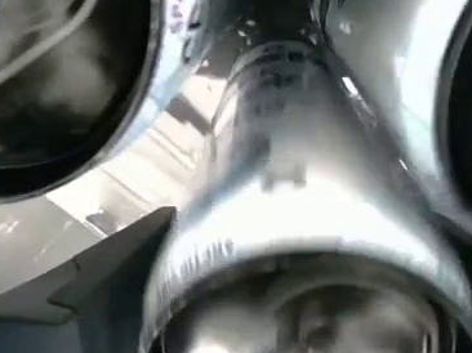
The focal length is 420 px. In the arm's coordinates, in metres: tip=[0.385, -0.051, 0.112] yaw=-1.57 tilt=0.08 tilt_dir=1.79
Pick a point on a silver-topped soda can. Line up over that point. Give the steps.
Silver-topped soda can: pixel (308, 284)
Going straight down, the gripper lands at: (292, 217)
Error right in the image ≈ 0.001 m
Error up in the image ≈ 0.013 m (measured parallel to the ground, though from here the point appears below the landing spot)
Image right, in the arm's axes = (cos(yaw), sin(yaw)) = (cos(-1.57), sin(-1.57)) = (0.001, -1.000)
Image up, in the arm's axes = (-sin(yaw), cos(yaw)) = (1.000, 0.001)
Move = error right × image right + error up × image up = 0.001 × (0.001, -1.000) + 0.013 × (1.000, 0.001) = (0.013, -0.001) m
Goal = tip + move = (0.385, -0.051) + (0.013, -0.001) = (0.398, -0.052) m
Length of the move = √(0.013² + (-0.001)²) = 0.013 m
Lined up before moving (within 0.02 m)? 0.013 < 0.02, so yes
